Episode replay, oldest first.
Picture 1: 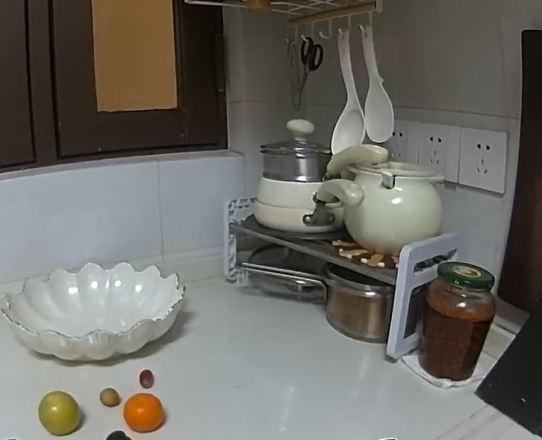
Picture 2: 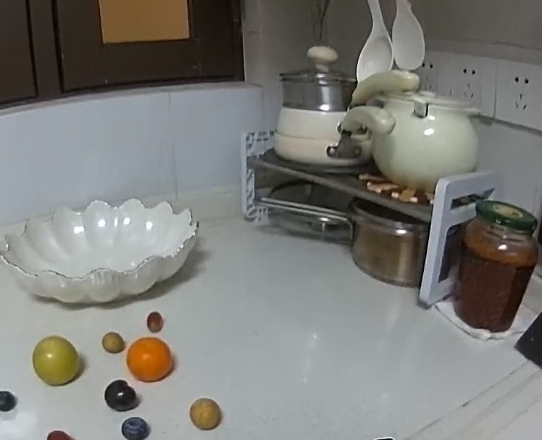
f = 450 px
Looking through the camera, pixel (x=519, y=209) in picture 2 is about 20.3 inches away.
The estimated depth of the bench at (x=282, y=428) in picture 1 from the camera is 18.1 inches.
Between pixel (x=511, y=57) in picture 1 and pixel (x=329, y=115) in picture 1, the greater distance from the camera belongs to pixel (x=329, y=115) in picture 1.
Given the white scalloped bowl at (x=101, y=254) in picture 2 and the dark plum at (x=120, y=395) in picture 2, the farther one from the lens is the white scalloped bowl.
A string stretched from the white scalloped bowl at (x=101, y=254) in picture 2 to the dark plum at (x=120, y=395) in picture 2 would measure 14.3 inches.
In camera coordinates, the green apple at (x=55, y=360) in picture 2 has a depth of 14.8 inches.
